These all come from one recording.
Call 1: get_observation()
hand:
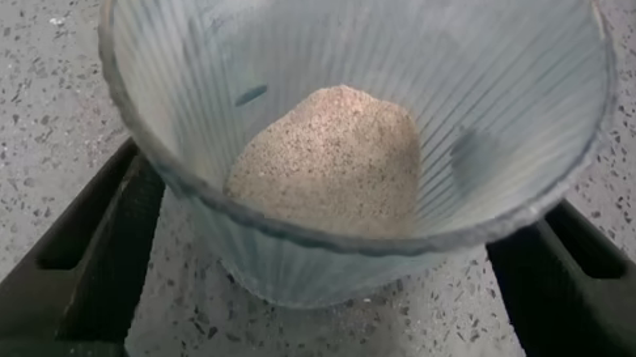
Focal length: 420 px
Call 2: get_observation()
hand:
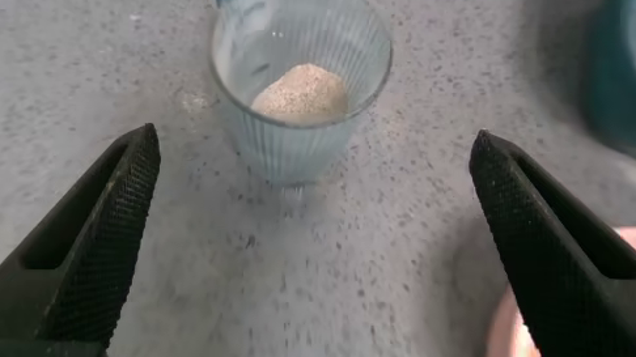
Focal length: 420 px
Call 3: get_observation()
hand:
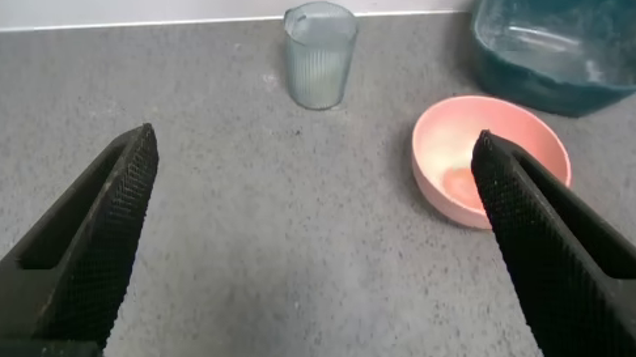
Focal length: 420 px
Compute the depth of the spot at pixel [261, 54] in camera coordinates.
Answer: 0.602 m
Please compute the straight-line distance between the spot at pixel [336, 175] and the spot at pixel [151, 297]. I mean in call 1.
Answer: 0.082 m
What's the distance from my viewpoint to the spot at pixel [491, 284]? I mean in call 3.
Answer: 0.426 m
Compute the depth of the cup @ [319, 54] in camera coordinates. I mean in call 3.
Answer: 0.462 m
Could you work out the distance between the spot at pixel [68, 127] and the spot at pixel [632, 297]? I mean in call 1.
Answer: 0.189 m
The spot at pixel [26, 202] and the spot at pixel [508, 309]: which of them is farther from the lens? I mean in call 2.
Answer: the spot at pixel [26, 202]
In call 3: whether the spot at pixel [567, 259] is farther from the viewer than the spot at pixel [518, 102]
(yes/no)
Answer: no
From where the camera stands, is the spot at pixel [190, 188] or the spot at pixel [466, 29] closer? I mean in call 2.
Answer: the spot at pixel [190, 188]
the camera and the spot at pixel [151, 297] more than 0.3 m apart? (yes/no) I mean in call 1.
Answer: no
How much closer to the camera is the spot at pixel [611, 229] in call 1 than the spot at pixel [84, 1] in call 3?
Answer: 0.415 m
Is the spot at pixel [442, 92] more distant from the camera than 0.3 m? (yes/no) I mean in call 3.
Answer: yes
